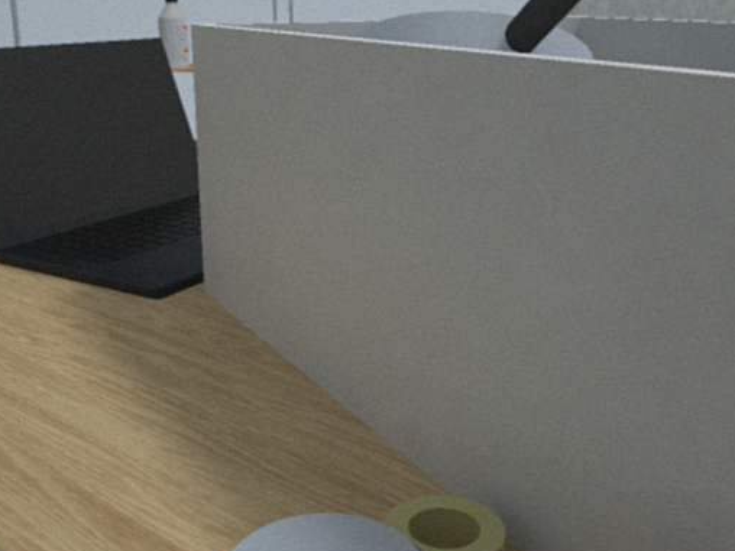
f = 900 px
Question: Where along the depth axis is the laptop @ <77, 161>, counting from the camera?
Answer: ~36.7 inches

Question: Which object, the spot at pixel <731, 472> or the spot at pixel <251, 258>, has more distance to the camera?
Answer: The spot at pixel <251, 258>

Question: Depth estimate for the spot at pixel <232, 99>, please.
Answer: ~25.3 inches

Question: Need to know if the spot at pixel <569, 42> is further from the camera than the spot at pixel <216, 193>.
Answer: No

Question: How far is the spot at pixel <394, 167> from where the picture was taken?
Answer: ~18.2 inches

